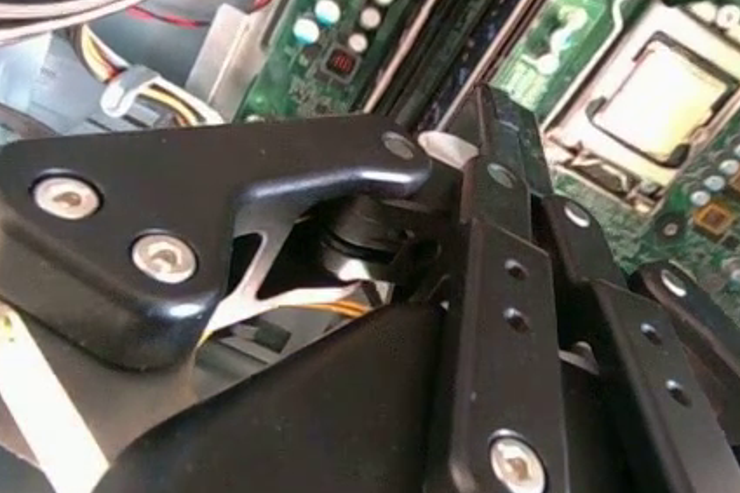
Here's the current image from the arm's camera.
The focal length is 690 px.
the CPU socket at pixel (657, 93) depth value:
22.5 cm.
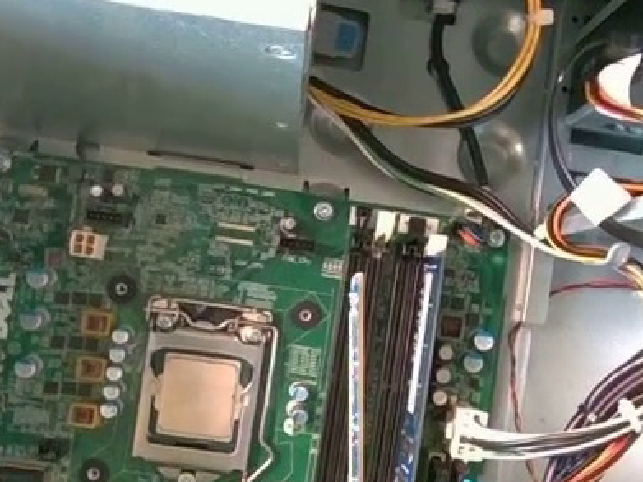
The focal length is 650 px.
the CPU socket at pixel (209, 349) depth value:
26.2 cm.
